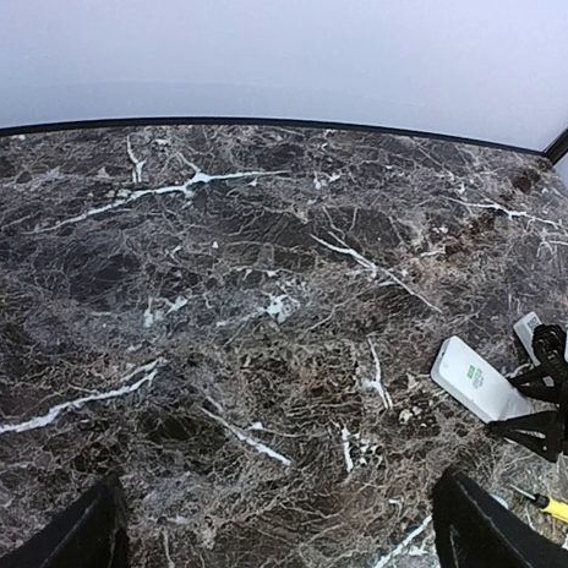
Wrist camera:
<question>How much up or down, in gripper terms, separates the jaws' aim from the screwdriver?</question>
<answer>down by 28.5 centimetres</answer>
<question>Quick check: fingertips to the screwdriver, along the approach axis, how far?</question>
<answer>14.9 centimetres</answer>
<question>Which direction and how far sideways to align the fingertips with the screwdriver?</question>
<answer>right by 30.7 centimetres</answer>
